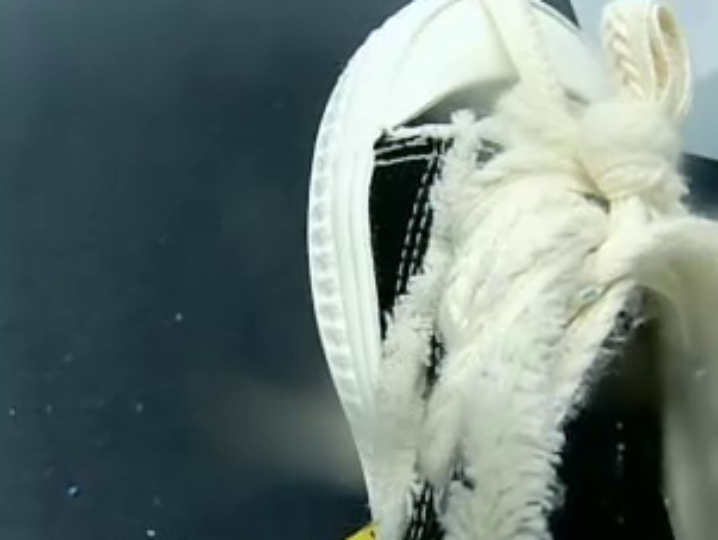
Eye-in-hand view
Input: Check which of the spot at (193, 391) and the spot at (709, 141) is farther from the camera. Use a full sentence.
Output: Looking at the spot at (193, 391) and the spot at (709, 141), the one further back is the spot at (709, 141).
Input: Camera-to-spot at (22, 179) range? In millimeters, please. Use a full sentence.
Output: Measured from the camera, the spot at (22, 179) is 188 mm away.
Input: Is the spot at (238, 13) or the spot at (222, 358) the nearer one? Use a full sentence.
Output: When the spot at (238, 13) and the spot at (222, 358) are compared by distance to the camera, the closer is the spot at (222, 358).
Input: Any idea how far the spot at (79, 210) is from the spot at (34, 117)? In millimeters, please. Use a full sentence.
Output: A straight line from the spot at (79, 210) to the spot at (34, 117) would be 60 mm long.
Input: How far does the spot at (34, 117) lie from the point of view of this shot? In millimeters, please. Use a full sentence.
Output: The spot at (34, 117) is at a depth of 195 mm.
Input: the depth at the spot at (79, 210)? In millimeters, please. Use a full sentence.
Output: Relative to the camera, the spot at (79, 210) sits at a depth of 190 mm.
